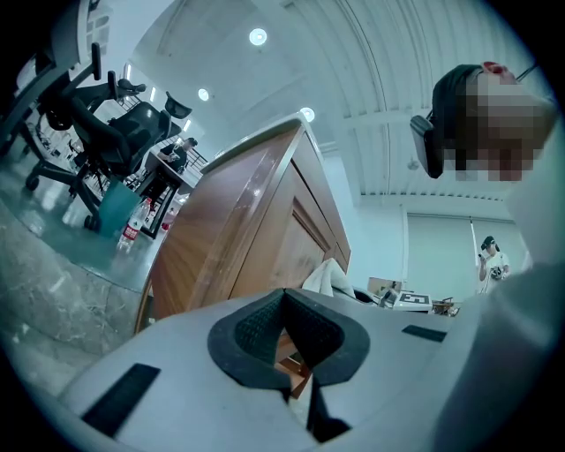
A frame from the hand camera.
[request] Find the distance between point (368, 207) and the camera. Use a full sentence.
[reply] In this image, the depth of point (368, 207) is roughly 323.5 centimetres.
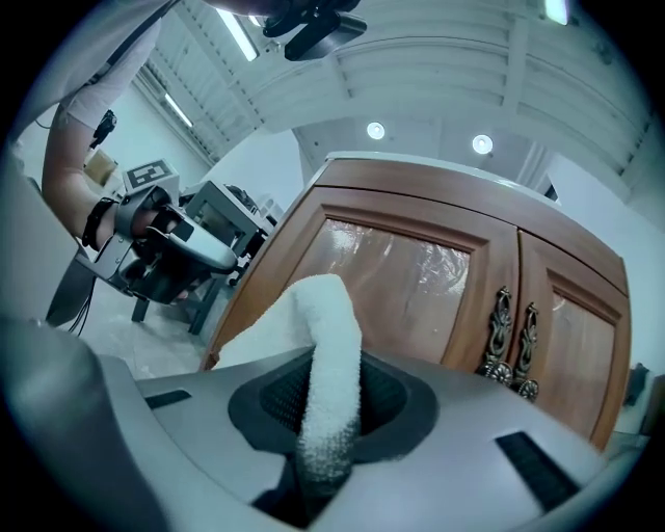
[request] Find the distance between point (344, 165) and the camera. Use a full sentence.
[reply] In this image, the depth of point (344, 165) is roughly 21.6 centimetres.
